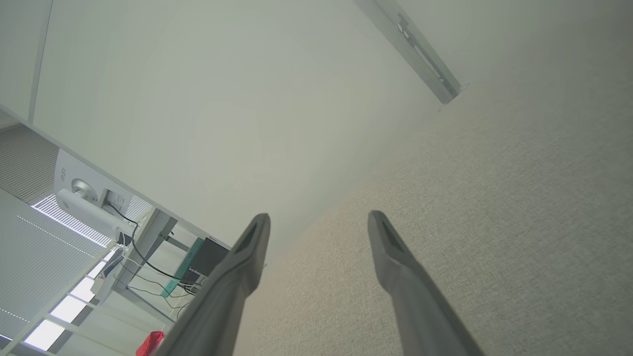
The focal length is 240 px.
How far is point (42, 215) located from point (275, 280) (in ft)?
10.162

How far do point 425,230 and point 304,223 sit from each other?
72.2 cm

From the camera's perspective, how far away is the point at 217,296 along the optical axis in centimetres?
6.8

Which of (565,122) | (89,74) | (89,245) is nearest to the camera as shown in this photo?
(565,122)

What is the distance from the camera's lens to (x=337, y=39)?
63.9 cm

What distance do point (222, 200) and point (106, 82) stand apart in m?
0.518

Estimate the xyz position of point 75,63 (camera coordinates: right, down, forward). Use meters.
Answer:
(-0.736, -0.418, 0.708)

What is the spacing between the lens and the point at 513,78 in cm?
33.1

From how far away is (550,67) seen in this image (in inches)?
11.34

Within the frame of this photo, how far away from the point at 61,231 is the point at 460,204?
11.118 ft

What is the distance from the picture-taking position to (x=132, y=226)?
4.017 feet

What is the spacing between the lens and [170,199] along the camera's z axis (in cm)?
96.7

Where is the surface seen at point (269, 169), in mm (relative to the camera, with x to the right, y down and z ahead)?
(-166, -103, 862)

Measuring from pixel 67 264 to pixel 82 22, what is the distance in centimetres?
257.9

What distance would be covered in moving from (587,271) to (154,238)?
1378 mm

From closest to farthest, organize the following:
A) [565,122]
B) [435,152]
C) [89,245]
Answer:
[565,122] → [435,152] → [89,245]

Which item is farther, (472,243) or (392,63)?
(392,63)

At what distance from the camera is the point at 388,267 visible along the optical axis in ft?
0.267

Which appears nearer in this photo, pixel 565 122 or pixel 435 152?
pixel 565 122

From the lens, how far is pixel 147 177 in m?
0.918

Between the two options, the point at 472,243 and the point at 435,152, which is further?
the point at 435,152

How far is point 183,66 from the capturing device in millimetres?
700

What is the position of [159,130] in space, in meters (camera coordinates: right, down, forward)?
(-0.526, -0.232, 0.810)
